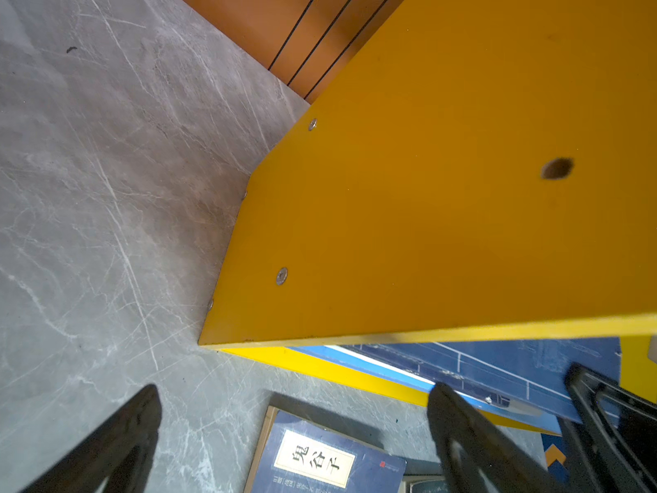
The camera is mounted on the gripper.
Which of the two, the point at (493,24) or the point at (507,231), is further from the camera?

the point at (493,24)

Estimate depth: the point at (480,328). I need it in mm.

~77 millimetres

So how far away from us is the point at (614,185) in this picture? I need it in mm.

~68 millimetres

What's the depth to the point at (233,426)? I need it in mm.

~254 millimetres

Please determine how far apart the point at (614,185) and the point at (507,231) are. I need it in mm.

~21 millimetres

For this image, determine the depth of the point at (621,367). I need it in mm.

~196 millimetres

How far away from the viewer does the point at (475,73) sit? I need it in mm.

~112 millimetres

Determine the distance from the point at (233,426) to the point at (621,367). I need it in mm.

~291 millimetres

